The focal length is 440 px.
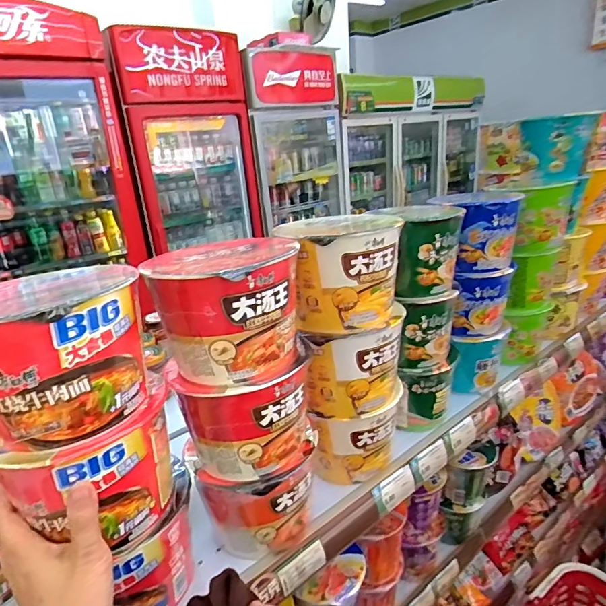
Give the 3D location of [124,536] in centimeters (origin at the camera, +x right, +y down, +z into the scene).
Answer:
(-14.6, 19.1, 35.9)

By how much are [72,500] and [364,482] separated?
0.351 meters

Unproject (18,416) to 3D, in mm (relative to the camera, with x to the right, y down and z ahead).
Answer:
(-195, 78, 301)

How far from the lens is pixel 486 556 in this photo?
934 mm

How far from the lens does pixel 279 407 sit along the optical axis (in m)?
0.407

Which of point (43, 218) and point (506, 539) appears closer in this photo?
point (506, 539)

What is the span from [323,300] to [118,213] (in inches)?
84.02

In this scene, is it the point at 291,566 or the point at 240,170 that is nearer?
the point at 291,566

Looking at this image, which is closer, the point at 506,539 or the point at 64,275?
the point at 64,275

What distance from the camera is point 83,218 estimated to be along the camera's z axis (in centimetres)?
227.5

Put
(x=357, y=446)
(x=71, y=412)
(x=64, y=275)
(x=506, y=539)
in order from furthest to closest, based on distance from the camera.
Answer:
(x=506, y=539), (x=357, y=446), (x=64, y=275), (x=71, y=412)

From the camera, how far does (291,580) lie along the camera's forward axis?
1.508 ft

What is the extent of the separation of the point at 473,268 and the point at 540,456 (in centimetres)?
54.9

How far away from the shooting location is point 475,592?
0.875m

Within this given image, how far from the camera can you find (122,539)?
360 millimetres

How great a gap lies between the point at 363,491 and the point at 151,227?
2.099m

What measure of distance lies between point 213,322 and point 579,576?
1.015 m

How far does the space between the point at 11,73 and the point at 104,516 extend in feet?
7.003

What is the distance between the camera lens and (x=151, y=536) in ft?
1.241

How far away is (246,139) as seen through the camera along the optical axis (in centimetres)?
251.8

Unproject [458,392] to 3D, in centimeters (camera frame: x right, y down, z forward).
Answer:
(25.8, 14.9, 72.7)

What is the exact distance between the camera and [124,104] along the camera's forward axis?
7.110 ft

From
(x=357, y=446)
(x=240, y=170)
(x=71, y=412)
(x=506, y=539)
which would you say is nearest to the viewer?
(x=71, y=412)
